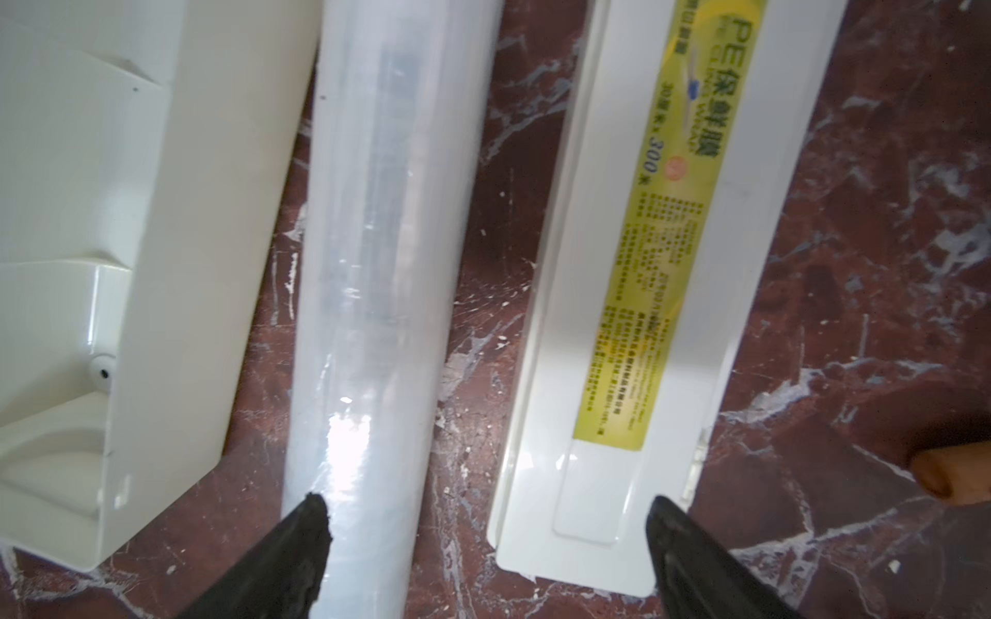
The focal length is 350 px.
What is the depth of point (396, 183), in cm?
12.4
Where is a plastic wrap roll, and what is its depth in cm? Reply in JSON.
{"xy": [404, 67], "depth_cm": 11.8}
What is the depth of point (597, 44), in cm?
12.8
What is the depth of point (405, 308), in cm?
13.1
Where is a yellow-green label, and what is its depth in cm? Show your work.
Pixel: (714, 27)
Endpoints: (626, 208), (703, 227)
Apparent size = sqrt((703 - 626)^2 + (227 - 208)^2) = 79 px
Actual size ≈ 3.0 cm
Depth = focal length * actual size / apparent size = 350 * 3.0 / 79 = 13.3 cm
